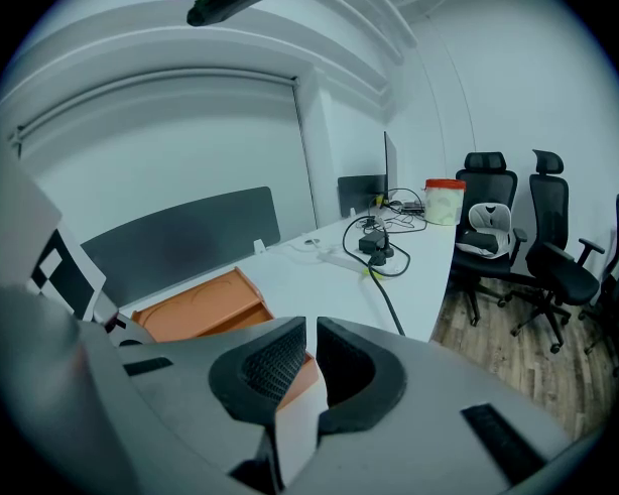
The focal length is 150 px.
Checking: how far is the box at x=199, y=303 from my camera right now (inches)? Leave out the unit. 8.8
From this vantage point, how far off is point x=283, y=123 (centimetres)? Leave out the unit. 80.4
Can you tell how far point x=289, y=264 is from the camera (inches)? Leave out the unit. 18.7
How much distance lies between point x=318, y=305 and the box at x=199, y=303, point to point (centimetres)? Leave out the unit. 21.9
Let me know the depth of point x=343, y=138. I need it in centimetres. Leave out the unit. 88.2
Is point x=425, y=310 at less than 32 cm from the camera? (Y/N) Y
